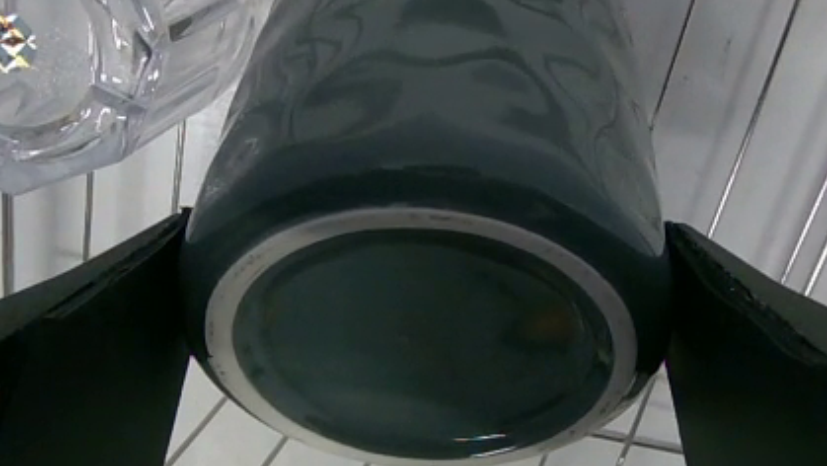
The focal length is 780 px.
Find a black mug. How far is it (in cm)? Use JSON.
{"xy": [429, 101], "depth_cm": 11.3}
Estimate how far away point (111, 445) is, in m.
0.106
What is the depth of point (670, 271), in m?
0.121
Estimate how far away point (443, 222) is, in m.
0.106
